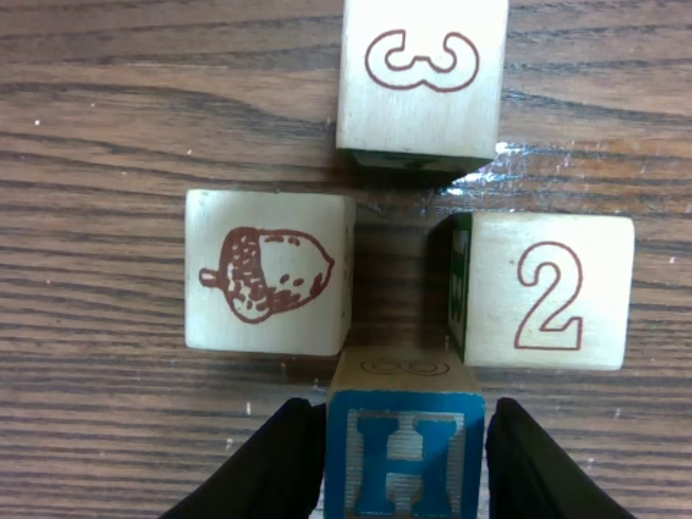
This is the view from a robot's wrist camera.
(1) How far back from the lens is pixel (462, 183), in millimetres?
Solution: 112
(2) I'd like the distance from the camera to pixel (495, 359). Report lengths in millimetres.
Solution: 85
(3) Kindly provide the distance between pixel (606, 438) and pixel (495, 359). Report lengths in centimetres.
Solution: 5.6
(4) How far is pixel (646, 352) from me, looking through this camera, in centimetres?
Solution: 11.1
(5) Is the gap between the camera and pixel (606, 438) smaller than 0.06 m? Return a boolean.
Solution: false
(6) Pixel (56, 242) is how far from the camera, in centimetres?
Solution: 12.3
